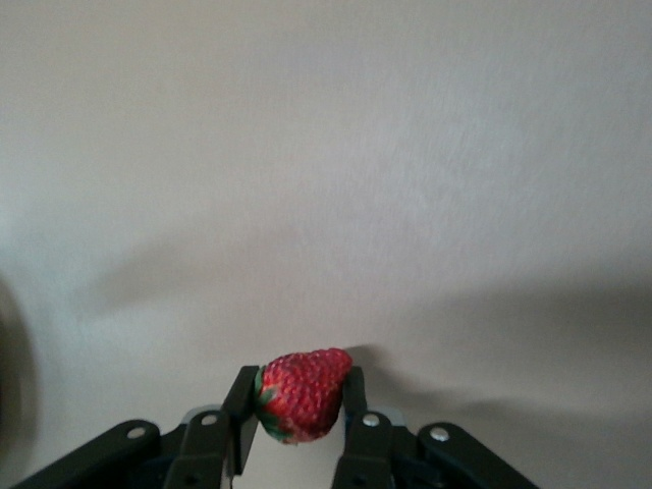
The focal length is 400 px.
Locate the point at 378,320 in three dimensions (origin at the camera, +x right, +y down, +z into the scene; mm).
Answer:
(21, 31, 166)

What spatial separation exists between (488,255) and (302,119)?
10.0 centimetres

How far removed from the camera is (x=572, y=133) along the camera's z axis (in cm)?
13.2

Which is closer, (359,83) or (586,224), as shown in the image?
(586,224)

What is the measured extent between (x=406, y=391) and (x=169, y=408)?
0.143m

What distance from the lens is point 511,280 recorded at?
14.2 cm

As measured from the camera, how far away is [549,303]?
13.7 cm

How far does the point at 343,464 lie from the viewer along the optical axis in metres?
0.092

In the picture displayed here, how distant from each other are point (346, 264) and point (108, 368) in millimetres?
185

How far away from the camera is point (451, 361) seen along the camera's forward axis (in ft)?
0.501

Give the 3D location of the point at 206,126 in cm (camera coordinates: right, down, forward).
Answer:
(-6.4, -6.3, 20.6)

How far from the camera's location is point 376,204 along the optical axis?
0.541 ft

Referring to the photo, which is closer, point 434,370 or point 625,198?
point 625,198

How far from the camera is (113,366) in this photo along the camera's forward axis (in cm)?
25.0

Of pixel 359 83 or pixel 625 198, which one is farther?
pixel 359 83

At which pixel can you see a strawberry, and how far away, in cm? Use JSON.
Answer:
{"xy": [303, 393], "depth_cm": 13.0}

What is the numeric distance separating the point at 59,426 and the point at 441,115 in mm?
321

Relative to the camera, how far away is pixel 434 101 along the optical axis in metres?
0.153
